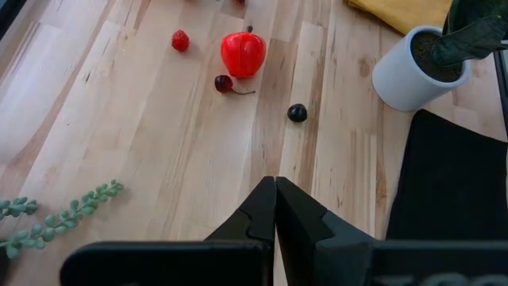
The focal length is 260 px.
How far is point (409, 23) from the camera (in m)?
0.42
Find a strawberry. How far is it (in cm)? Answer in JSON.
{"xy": [180, 38], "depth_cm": 33.1}
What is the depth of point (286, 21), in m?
0.40
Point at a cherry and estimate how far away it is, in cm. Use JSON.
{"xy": [223, 79], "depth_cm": 32.4}
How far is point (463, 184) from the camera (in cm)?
35.0
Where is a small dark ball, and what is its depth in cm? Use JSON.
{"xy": [297, 111], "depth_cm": 33.0}
